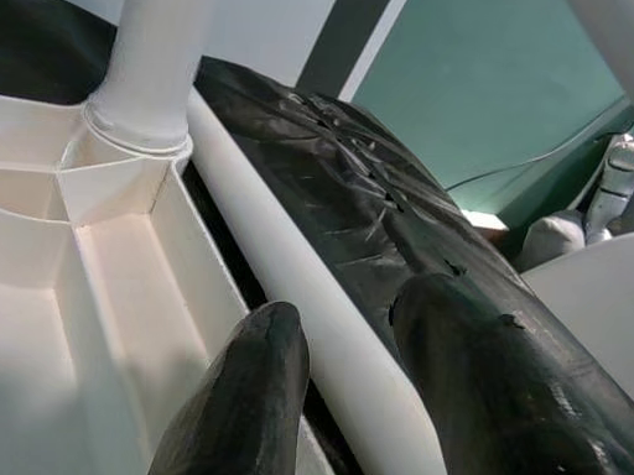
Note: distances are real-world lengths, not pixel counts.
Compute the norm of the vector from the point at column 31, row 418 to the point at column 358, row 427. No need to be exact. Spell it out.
Eleven centimetres.
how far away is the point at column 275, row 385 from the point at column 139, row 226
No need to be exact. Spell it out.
Twenty centimetres.
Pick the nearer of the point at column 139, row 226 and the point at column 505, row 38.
The point at column 139, row 226.
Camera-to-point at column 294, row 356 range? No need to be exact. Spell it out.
Eight centimetres.
